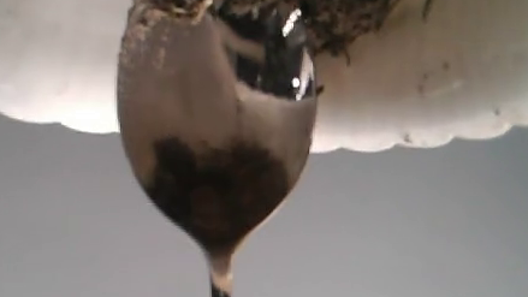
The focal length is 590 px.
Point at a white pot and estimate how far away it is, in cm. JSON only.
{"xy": [18, 42], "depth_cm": 13.3}
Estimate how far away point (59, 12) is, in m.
0.131
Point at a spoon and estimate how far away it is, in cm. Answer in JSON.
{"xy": [217, 90], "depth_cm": 10.5}
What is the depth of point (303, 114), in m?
0.109
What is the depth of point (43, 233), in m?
0.575
